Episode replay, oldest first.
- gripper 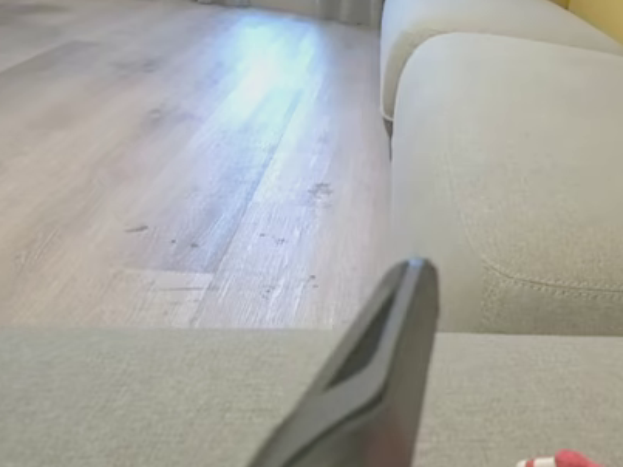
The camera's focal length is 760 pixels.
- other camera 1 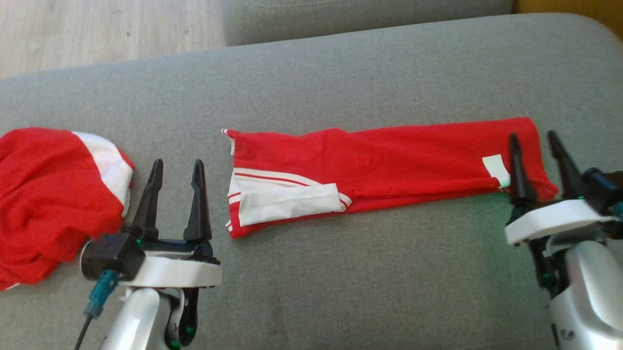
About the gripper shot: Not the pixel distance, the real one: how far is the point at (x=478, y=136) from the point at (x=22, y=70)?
5.7 feet.

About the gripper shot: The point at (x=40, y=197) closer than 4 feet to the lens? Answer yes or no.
No.

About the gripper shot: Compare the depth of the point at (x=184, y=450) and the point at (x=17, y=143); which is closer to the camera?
The point at (x=184, y=450).

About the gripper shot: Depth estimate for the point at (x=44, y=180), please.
5.2 feet.

